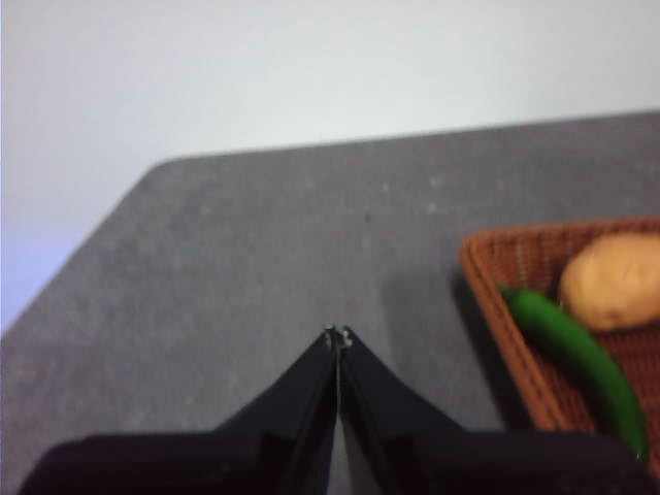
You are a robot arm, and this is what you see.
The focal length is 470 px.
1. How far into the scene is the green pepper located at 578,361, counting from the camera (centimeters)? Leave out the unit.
28.9
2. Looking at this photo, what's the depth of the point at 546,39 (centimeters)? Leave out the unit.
72.3
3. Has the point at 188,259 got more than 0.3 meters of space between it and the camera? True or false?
True
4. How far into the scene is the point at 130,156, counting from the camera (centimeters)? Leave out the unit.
79.0
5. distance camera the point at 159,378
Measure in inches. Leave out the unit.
14.4
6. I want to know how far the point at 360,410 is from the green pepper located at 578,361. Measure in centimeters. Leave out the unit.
24.8
